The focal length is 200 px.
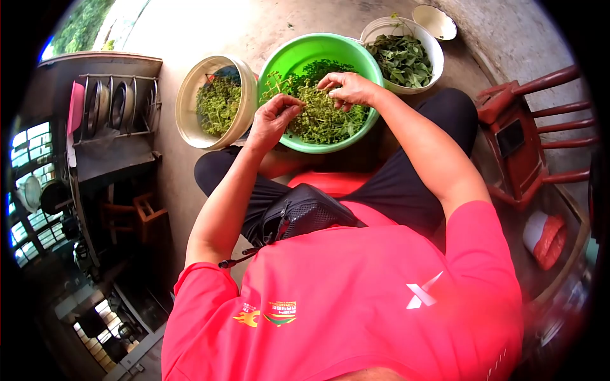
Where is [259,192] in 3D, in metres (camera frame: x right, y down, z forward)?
(-0.117, -0.003, 0.471)

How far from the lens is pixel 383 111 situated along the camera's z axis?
11.98 inches

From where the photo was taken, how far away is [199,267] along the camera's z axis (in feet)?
0.780

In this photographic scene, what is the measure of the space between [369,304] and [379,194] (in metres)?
0.241

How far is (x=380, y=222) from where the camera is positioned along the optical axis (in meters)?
0.337

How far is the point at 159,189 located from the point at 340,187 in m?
1.304

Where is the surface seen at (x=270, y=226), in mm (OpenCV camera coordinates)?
(-66, 59, 351)

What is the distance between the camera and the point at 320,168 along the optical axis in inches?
27.61

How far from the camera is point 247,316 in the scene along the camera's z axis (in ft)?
0.565

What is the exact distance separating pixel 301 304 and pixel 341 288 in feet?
0.149

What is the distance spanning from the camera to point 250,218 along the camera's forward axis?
1.472 ft

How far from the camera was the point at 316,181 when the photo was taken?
1.917ft

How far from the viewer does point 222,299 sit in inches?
7.72

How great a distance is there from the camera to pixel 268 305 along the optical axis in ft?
0.574

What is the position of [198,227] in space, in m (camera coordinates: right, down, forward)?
(-0.189, 0.059, 0.298)
